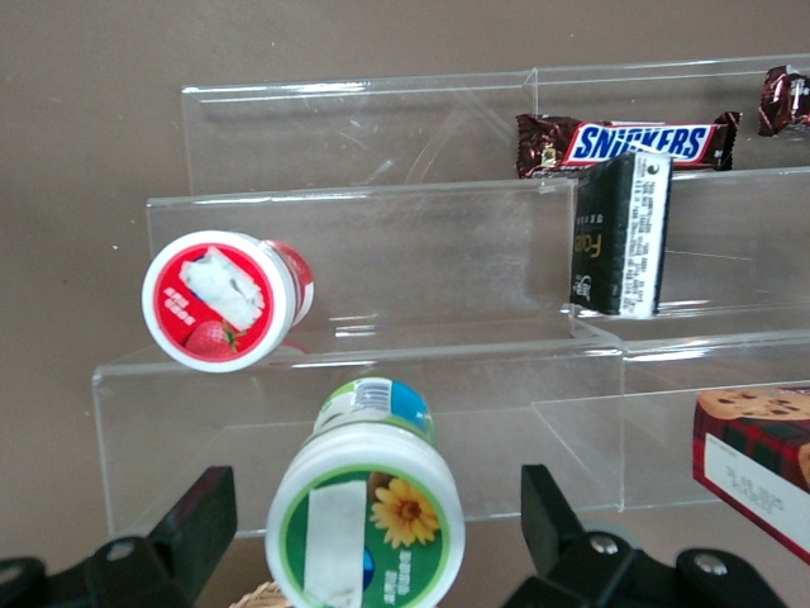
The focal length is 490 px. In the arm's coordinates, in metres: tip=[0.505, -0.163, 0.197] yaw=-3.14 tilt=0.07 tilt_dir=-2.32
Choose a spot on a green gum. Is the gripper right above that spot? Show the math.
Green gum: pixel (367, 514)
Where the gripper would land: (380, 472)
Offset right in the picture ≈ -0.003 m
Offset up in the picture ≈ 0.000 m
Picture right, in the arm's axes = (cos(yaw), sin(yaw)) = (cos(-3.14), sin(-3.14)) = (-1.000, -0.002)
Picture up, in the arm's axes = (-sin(yaw), cos(yaw)) = (0.002, -1.000)
Move = offset right * picture right + offset up * picture up = -0.003 * (-1.000, -0.002) + 0.000 * (0.002, -1.000) = (0.003, 0.000) m
New position = tip + move = (0.505, -0.163) + (0.003, 0.000) = (0.508, -0.163) m
Distance to move = sqrt(0.003^2 + 0.000^2) = 0.003 m
Lined up (within 0.02 m)? 0.003 < 0.02, so yes
